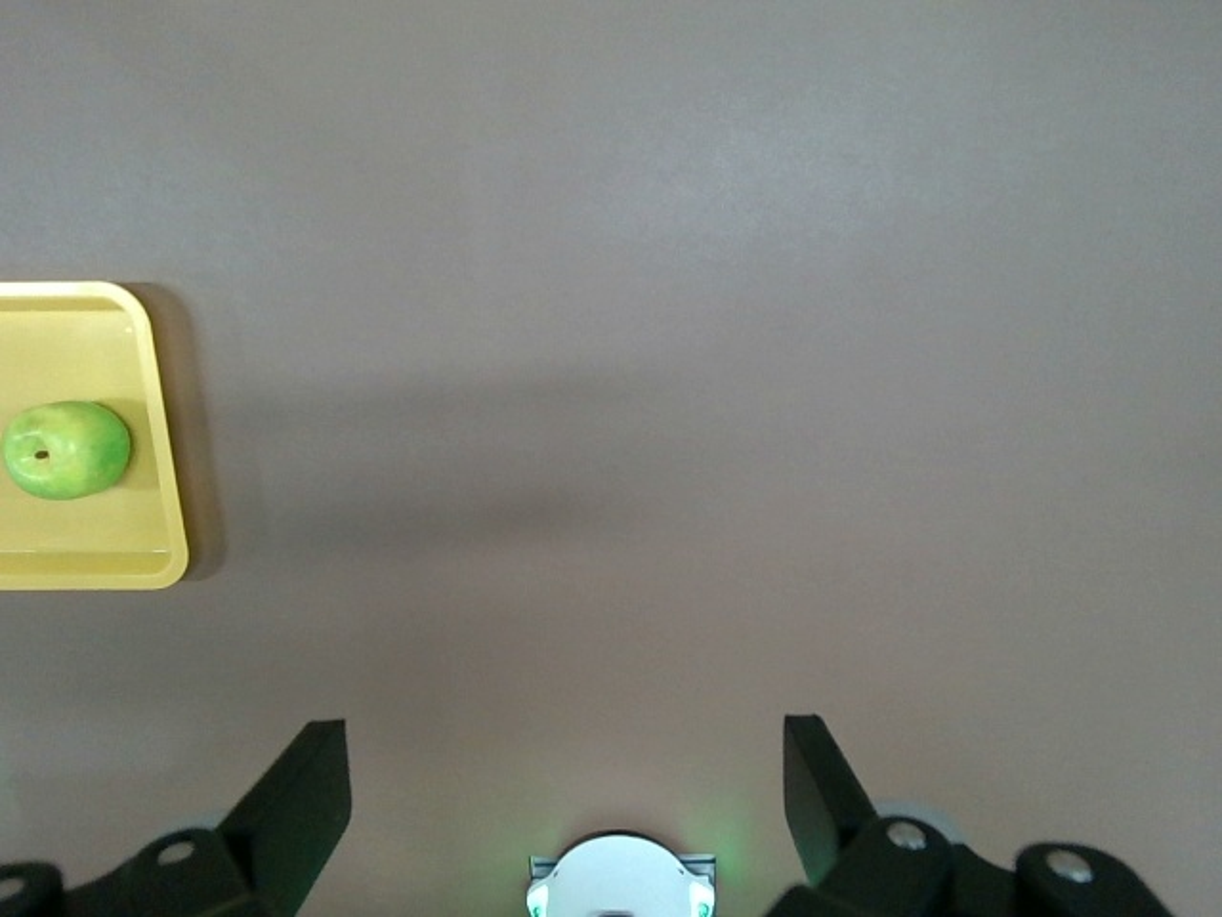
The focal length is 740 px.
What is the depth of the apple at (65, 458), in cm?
59.5
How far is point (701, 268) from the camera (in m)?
0.59
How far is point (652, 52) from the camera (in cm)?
55.0
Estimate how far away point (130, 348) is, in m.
0.61
